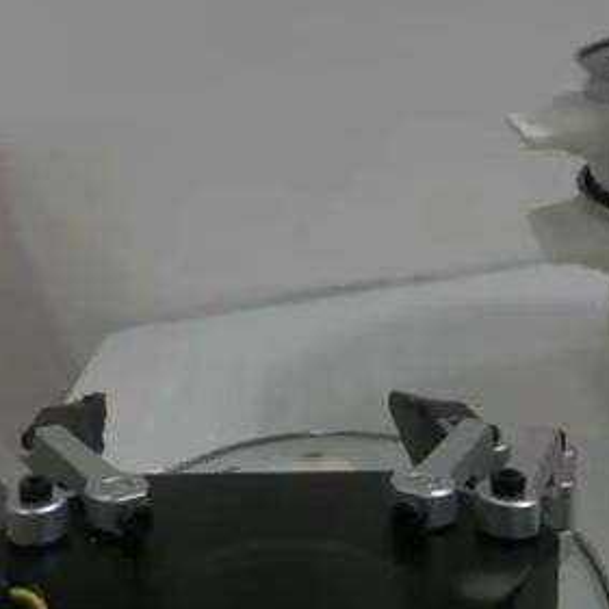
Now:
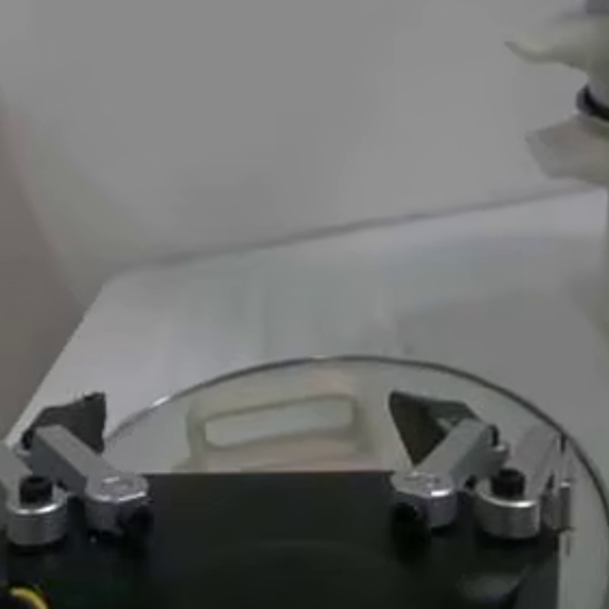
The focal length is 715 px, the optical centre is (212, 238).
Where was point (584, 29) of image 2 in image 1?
[583, 117]
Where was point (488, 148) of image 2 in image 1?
[488, 212]
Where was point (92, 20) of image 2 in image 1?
[94, 80]
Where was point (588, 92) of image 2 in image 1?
[588, 173]
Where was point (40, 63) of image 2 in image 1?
[41, 122]
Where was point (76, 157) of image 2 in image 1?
[76, 214]
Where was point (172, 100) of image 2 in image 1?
[172, 160]
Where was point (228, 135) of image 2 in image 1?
[228, 195]
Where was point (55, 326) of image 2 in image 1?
[51, 382]
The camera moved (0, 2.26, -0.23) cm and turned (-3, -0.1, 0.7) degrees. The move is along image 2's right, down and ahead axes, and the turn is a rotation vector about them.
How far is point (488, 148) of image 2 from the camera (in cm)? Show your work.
In image 1: (488, 212)
Lens distortion: small
Without the rotation = (488, 212) rotated by (3, 0.1, -0.7) degrees = (490, 171)
Disparity in y = 171 - 148 = 23 px
Pixels from centre = 171 - 238 = -67 px
Depth = (focal length * move down - pixels from centre * move ahead) / disparity = (715 * 2.26 - (-67) * (-0.23)) / 23 = (1615.9 - 15.41) / 23 = 1600.49 / 23 = 69.6 cm
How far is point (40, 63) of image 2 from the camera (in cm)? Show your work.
In image 1: (41, 122)
Lens distortion: small
Without the rotation = (41, 122) rotated by (3, 0.1, -0.7) degrees = (39, 85)
Disparity in y = 85 - 63 = 22 px
Pixels from centre = 85 - 238 = -153 px
Depth = (focal length * move down - pixels from centre * move ahead) / disparity = (715 * 2.26 - (-153) * (-0.23)) / 22 = (1615.9 - 35.19) / 22 = 1580.71 / 22 = 71.9 cm
